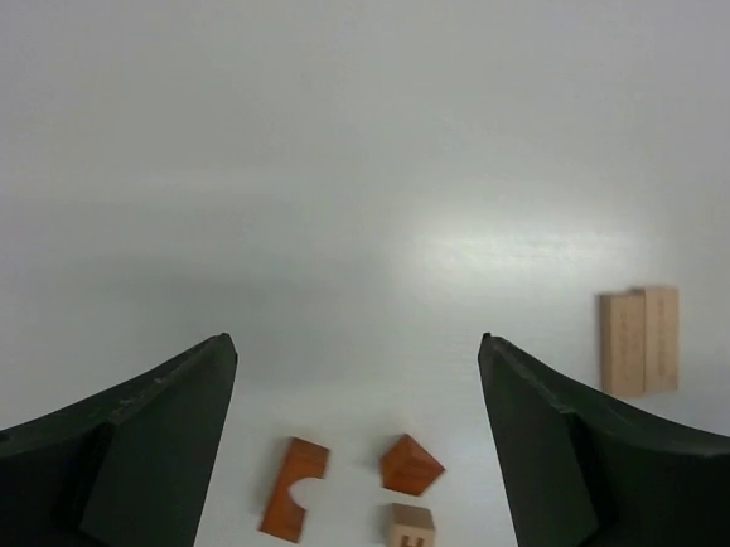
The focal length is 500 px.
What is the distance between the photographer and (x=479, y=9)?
0.34 meters

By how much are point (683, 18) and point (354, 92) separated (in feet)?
0.76

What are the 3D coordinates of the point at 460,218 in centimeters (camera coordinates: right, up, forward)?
(6.7, 3.8, 34.3)

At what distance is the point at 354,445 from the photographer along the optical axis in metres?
0.35

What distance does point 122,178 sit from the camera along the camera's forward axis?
0.34 meters

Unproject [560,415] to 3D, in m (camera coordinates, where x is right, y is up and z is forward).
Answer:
(0.034, -0.024, 0.083)

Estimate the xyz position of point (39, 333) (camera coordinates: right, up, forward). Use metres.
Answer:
(-0.228, -0.042, 0.347)

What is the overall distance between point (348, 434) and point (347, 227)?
0.15m

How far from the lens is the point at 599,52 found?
337 mm

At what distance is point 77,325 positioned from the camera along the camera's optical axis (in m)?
0.35

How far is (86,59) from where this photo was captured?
33.6 centimetres

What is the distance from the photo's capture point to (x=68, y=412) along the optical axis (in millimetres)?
88

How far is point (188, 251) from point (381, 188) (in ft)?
0.46

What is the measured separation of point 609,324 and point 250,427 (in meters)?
0.26

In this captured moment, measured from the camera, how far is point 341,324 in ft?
1.14

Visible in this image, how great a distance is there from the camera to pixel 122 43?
33.6 cm

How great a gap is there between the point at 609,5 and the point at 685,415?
0.972 ft

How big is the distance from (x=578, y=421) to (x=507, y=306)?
0.28m
